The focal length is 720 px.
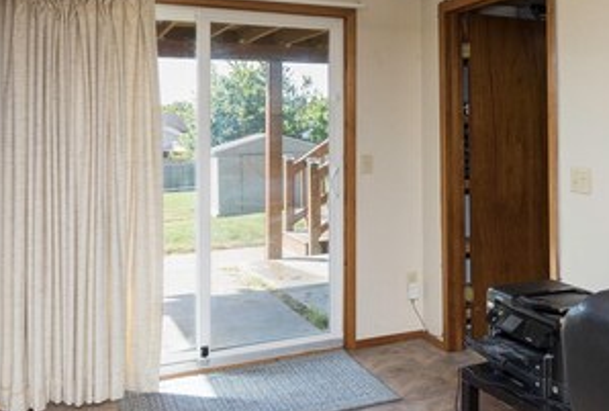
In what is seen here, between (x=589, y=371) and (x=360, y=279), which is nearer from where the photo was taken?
(x=589, y=371)

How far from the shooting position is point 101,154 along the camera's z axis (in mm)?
3728

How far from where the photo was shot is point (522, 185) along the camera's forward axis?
14.2 feet

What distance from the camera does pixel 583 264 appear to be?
121 inches

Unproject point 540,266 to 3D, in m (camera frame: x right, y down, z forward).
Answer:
(1.48, 0.39, 4.38)

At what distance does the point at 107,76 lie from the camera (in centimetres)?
371

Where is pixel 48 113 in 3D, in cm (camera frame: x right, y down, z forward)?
(-116, -43, 365)

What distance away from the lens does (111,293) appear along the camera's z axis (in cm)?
377

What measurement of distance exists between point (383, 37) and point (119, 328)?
219 centimetres

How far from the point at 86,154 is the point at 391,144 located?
1.71 meters

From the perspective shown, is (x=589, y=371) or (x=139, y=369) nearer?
(x=589, y=371)

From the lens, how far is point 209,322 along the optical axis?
4199 millimetres

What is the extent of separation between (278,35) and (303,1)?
266mm

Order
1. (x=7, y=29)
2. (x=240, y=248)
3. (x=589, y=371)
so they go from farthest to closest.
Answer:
(x=240, y=248), (x=7, y=29), (x=589, y=371)

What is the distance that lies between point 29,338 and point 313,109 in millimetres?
1890

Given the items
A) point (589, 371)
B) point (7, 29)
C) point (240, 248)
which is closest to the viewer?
point (589, 371)

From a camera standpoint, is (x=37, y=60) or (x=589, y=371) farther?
(x=37, y=60)

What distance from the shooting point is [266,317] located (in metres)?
4.43

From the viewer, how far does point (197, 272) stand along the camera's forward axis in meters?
4.14

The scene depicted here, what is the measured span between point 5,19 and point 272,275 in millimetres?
1878

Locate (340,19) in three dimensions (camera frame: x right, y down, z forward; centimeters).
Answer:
(22, -109, 430)

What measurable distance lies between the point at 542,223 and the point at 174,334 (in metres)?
2.30

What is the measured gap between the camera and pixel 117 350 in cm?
379
